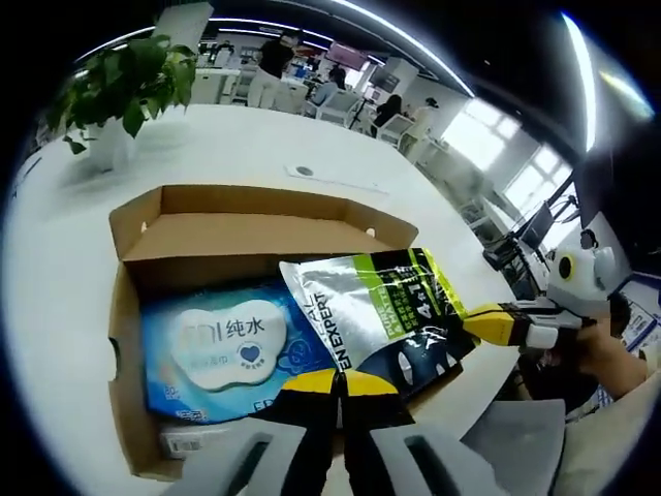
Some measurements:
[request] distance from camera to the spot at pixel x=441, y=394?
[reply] 25.4 centimetres
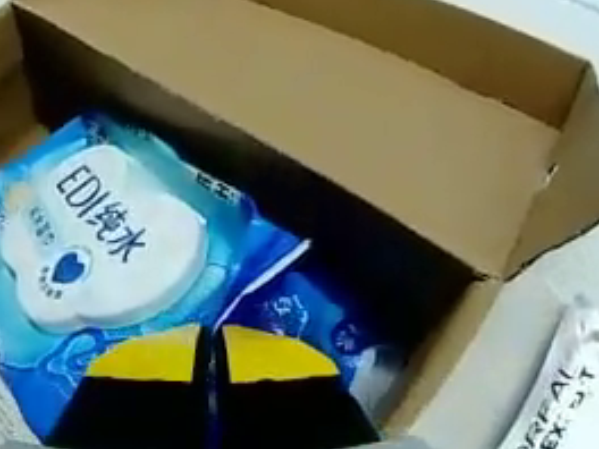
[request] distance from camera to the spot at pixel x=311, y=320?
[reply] 15.6 centimetres
